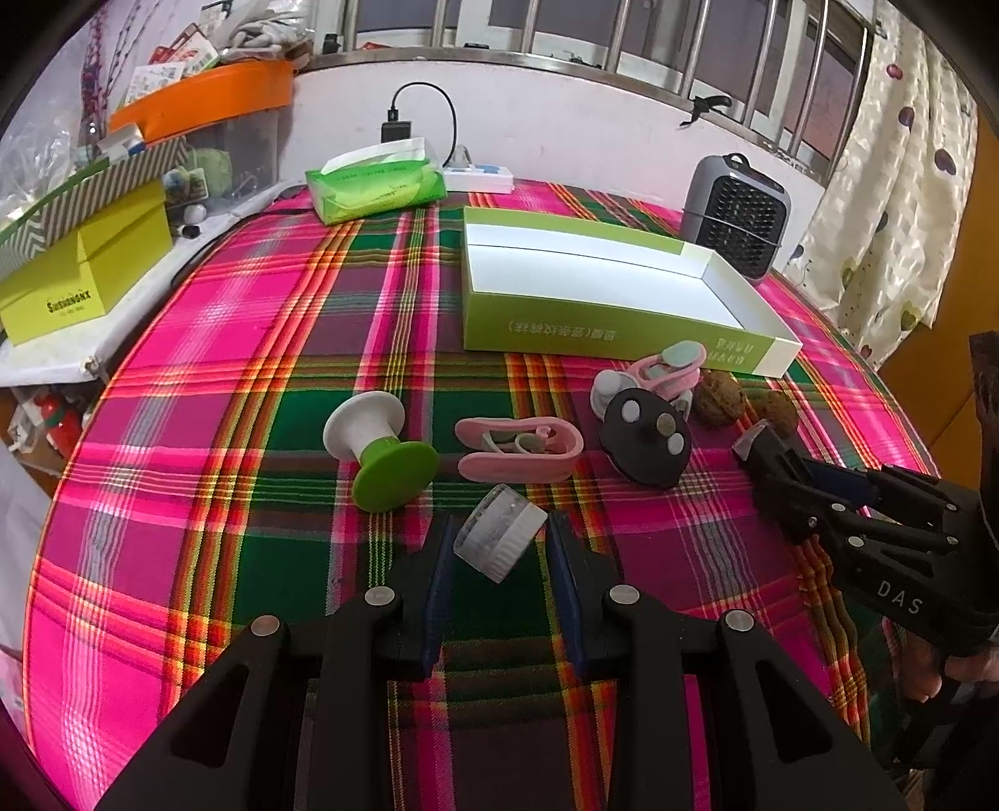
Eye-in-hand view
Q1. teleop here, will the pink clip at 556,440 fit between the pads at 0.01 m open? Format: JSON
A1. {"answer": false}

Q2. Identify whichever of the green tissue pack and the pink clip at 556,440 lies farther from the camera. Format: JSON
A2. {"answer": "green tissue pack"}

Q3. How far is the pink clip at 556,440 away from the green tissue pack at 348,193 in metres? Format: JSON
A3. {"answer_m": 0.318}

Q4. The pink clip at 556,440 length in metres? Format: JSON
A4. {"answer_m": 0.043}

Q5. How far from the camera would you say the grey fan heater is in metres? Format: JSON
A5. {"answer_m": 0.289}

